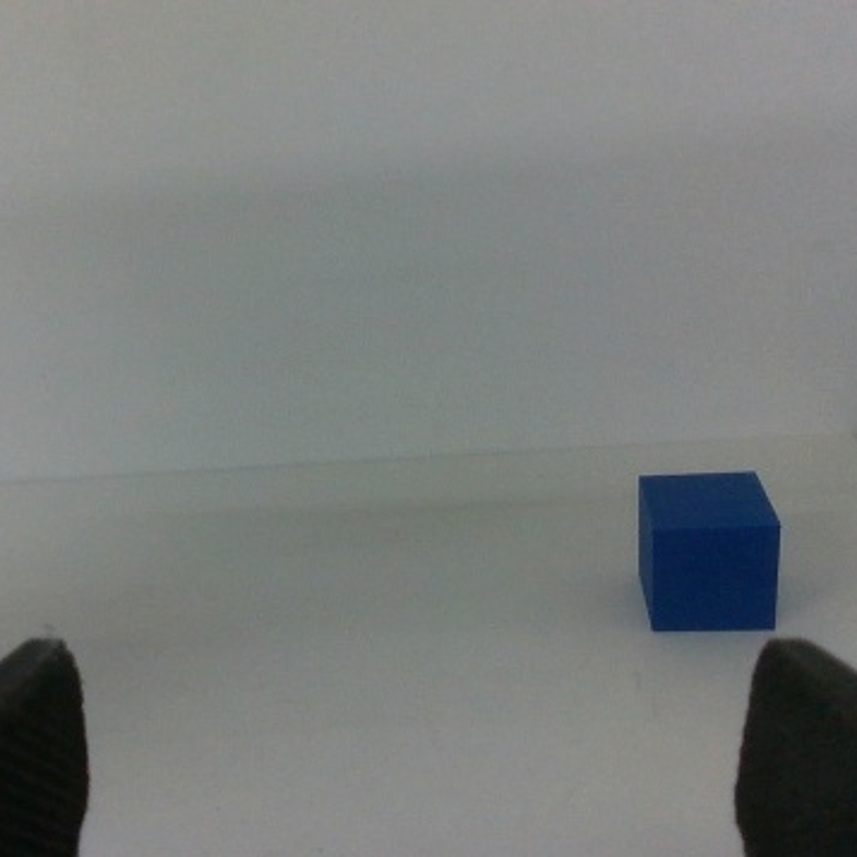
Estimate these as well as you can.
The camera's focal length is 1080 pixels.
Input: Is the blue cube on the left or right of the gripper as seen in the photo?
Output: right
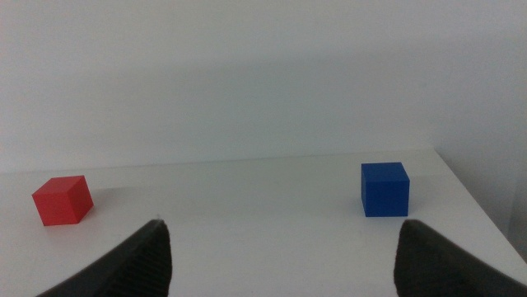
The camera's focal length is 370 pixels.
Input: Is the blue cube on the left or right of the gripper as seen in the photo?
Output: right
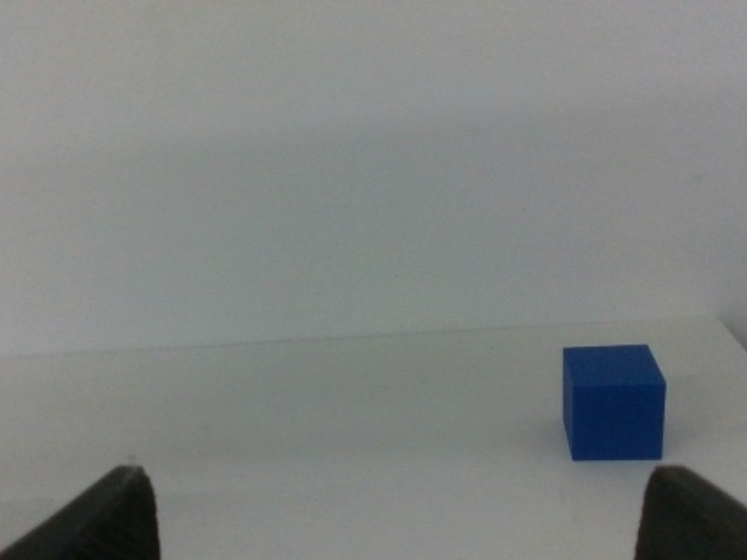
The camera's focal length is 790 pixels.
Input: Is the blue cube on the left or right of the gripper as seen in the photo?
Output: right
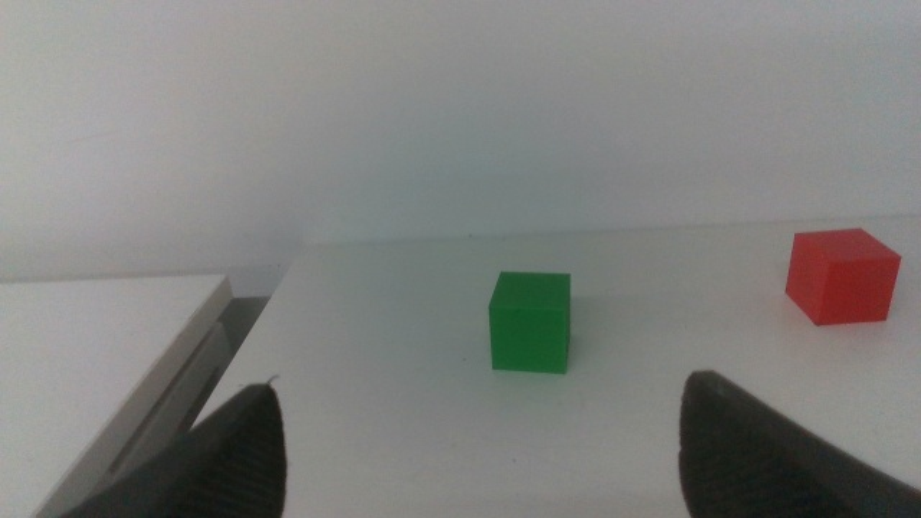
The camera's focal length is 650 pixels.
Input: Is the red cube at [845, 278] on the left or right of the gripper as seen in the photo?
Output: right
